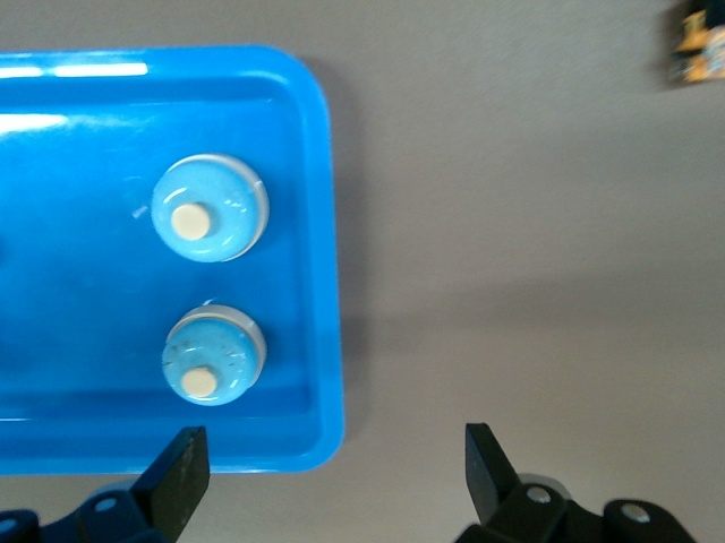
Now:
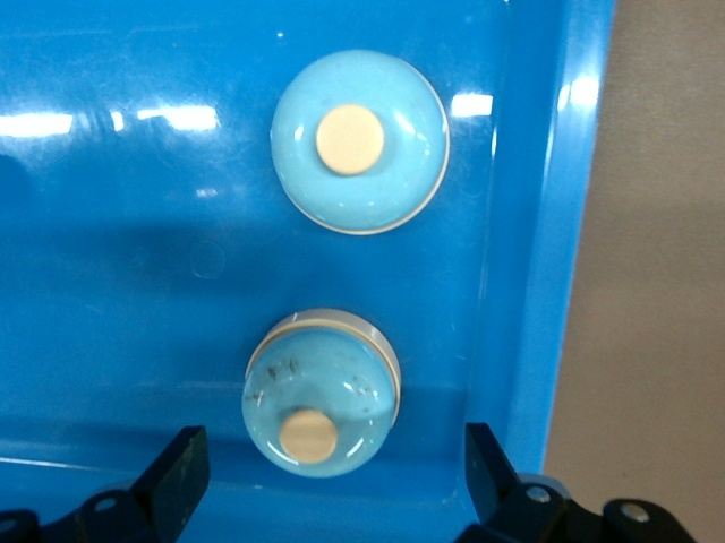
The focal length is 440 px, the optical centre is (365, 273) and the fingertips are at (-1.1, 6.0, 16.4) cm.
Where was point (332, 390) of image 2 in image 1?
[210, 355]
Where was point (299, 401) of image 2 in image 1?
[192, 363]
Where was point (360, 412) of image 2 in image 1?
[229, 366]
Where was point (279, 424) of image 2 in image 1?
[183, 378]
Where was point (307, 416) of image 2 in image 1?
[198, 372]
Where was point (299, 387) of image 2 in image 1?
[191, 356]
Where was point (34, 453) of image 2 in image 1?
[35, 413]
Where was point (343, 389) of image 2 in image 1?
[216, 354]
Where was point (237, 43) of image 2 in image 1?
[126, 148]
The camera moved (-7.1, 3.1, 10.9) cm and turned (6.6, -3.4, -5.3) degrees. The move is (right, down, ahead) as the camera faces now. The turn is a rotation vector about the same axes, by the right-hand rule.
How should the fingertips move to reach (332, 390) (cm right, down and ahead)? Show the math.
Same point in image 1: (210, 355)
Lens distortion: small
Without the rotation = (210, 355) rotated by (-6.6, 3.4, 5.3) degrees = (226, 393)
Shift in x = 226 − 332 = -106 px
Pixels from centre = 226 − 365 = -139 px
Depth = (focal length × move right − pixels from centre × move ahead) ÷ shift = (440 × (-7.1) − (-139) × 10.9) ÷ (-106) = (-3124 − (-1515.1)) ÷ (-106) = -1608.9 ÷ (-106) = 15.2 cm
Right of the camera = (x − centre x) × depth ÷ focal length = (332 − 365) × 15.2 ÷ 440 = -1.1 cm
Down from the camera = (y − centre y) × depth ÷ focal length = (390 − 273) × 15.2 ÷ 440 = 4.0 cm
Offset = (right, down, depth) − fingertips = (-1.1, 4.0, 15.2) − (-1.1, 6.0, 16.4) = (0.0, -2.0, -1.2) cm
Is that point where the fingertips would close? no
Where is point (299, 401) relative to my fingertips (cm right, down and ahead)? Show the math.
Same point in image 1: (192, 363)
Lens distortion: small
Without the rotation = (192, 363) rotated by (-6.6, 3.4, 5.3) degrees = (207, 399)
Shift in x = 207 − 299 = -92 px
Pixels from centre = 207 − 365 = -158 px
Depth = (focal length × move right − pixels from centre × move ahead) ÷ shift = (440 × (-7.1) − (-158) × 10.9) ÷ (-92) = (-3124 − (-1722.2)) ÷ (-92) = -1401.8 ÷ (-92) = 15.2 cm
Right of the camera = (x − centre x) × depth ÷ focal length = (299 − 365) × 15.2 ÷ 440 = -2.3 cm
Down from the camera = (y − centre y) × depth ÷ focal length = (401 − 273) × 15.2 ÷ 440 = 4.4 cm
Offset = (right, down, depth) − fingertips = (-2.3, 4.4, 15.2) − (-1.1, 6.0, 16.4) = (-1.2, -1.6, -1.2) cm
Is that point where the fingertips would close? maybe
